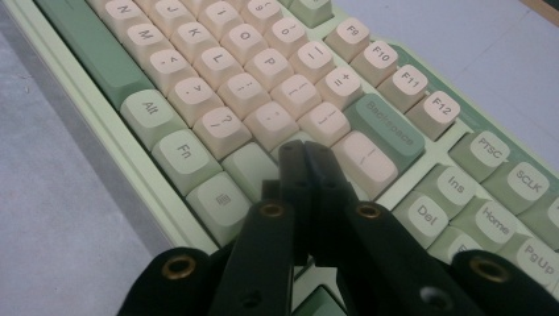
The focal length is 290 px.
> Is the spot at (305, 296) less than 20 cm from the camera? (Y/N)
Y
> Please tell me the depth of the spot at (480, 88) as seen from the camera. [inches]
8.1 in or so.
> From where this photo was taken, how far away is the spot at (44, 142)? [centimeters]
Its depth is about 12.5 cm.
